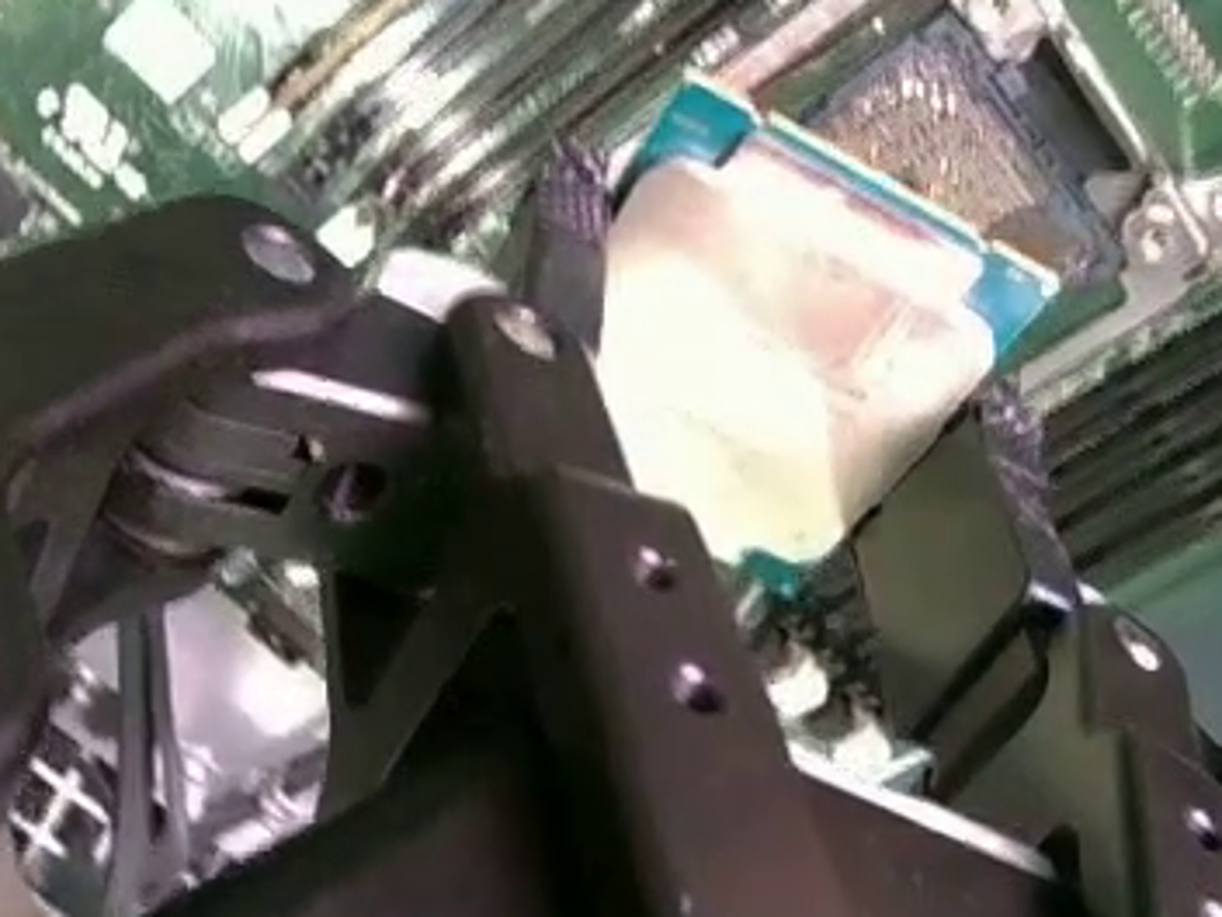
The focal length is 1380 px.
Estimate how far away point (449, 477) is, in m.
0.103
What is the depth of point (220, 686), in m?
0.302
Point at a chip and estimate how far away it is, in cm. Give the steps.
Pixel: (817, 324)
Endpoints: (605, 239), (929, 442)
Size in the image = √((929 − 605)² + (442 − 239)²) = 382 px
Real size ≈ 4.1 cm
Distance from the camera = focal length × real size ÷ size in the image = 1380 × 4.1 ÷ 382 = 14.8 cm
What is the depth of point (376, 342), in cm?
10.8
